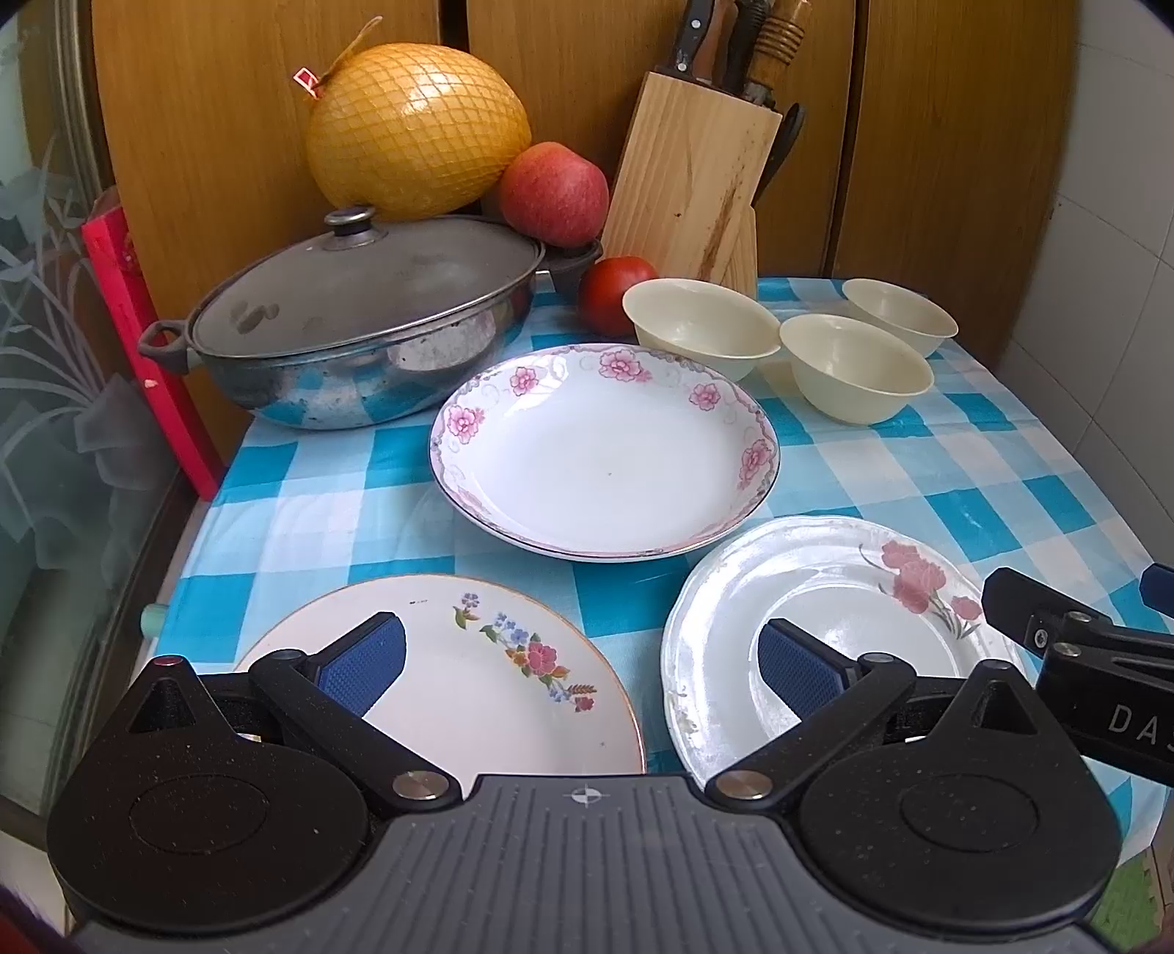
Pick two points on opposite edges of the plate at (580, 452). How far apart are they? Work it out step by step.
Physical size: about 17.6 cm
Edges: (430, 452), (778, 452)
Size in pixels = 778 - 430 = 348 px
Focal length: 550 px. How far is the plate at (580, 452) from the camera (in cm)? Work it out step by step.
Depth = focal length * physical size / size in pixels = 550 * 17.6 / 348 = 27.8 cm
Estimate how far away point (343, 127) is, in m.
0.269
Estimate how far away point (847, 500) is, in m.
0.292
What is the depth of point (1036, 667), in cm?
20.1
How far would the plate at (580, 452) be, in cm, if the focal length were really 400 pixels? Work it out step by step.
Depth = focal length * physical size / size in pixels = 400 * 17.6 / 348 = 20.2 cm
